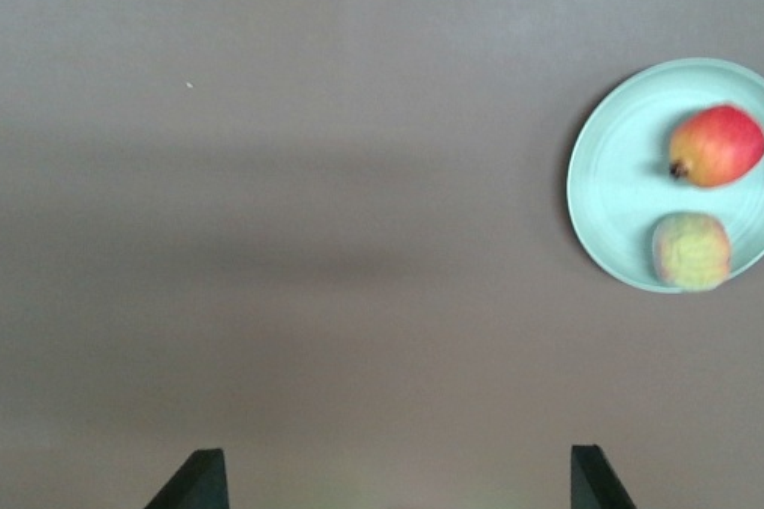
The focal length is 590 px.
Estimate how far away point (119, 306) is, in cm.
64.1
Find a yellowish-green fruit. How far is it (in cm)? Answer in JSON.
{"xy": [690, 241], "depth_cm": 54.0}
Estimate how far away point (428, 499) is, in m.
0.70
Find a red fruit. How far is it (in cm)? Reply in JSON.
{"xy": [716, 145], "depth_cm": 50.9}
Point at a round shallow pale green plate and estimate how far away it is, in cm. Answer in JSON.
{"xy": [623, 190], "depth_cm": 57.6}
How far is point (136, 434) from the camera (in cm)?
68.8
